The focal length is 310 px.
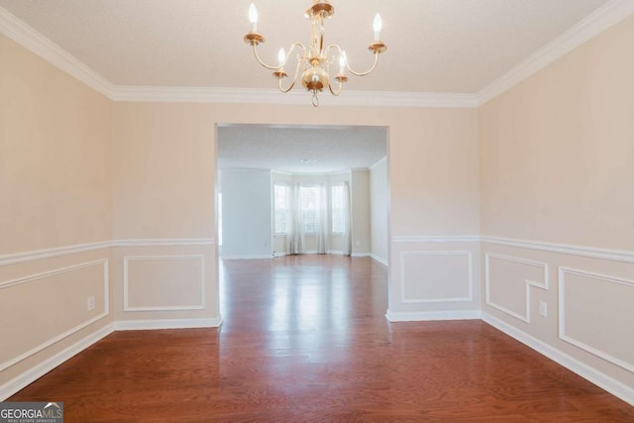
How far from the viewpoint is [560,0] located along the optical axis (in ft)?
6.47

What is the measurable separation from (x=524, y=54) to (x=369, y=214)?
644cm

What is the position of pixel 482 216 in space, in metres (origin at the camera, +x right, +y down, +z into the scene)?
(1.91, 0.06, 3.52)

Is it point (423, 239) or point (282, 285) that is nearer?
point (423, 239)

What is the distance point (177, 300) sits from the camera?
3.34 meters

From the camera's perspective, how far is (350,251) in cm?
901

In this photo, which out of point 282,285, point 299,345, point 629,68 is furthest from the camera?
point 282,285

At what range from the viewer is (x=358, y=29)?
2.26m

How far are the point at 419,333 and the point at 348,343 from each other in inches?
31.6

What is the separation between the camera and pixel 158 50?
2.52 metres

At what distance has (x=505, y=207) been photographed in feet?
10.3

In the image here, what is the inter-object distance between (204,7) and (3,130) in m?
1.61

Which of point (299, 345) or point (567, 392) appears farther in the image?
point (299, 345)

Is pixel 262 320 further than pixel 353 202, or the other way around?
pixel 353 202

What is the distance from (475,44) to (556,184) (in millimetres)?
1329

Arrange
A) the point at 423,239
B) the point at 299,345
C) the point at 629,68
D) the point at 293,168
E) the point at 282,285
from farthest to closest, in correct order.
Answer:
the point at 293,168 > the point at 282,285 > the point at 423,239 > the point at 299,345 > the point at 629,68

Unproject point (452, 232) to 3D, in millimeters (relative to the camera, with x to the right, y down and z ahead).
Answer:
(1576, 242, 3559)

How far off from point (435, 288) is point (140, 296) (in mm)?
3298

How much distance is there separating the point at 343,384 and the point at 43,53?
3426 mm

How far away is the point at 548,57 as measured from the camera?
2.56 meters

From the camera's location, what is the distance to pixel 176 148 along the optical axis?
332 centimetres

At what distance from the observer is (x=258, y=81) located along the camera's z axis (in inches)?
123

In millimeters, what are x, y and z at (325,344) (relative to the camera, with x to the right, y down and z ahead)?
(79, 1253, 2883)
